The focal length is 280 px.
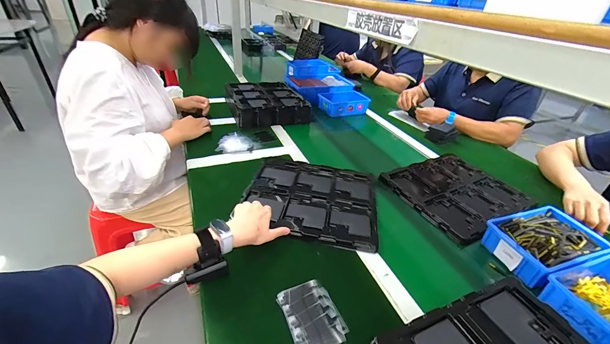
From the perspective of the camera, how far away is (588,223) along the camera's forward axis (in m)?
0.68

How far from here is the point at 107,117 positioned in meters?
0.73

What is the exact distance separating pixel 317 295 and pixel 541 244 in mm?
462

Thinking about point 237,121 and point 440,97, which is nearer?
point 237,121

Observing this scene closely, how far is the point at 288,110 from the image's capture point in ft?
3.51

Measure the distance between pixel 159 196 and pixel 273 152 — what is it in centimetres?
41.3

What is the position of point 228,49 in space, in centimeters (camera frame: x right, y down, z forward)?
(-61.3, -98.5, 225.1)

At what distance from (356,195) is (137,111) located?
64.6 cm

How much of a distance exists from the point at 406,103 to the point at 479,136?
1.035 feet

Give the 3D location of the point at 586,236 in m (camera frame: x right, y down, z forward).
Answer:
(0.592, 0.136, 0.589)

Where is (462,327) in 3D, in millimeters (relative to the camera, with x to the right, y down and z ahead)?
(218, 214, 387)

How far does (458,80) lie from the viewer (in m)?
1.31

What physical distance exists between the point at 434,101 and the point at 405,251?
3.671 feet

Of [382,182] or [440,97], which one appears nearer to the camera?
[382,182]

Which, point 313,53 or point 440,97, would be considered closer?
point 440,97

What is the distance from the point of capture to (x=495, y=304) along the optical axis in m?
0.43

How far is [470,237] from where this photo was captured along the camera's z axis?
62.7 centimetres

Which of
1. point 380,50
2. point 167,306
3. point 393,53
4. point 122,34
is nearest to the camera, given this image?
point 122,34

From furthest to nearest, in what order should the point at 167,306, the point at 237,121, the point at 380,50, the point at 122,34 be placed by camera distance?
the point at 380,50 > the point at 167,306 > the point at 237,121 > the point at 122,34

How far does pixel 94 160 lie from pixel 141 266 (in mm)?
461

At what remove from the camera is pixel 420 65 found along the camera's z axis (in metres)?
1.65

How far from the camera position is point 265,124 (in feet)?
3.50

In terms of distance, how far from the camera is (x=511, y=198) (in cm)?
77.7
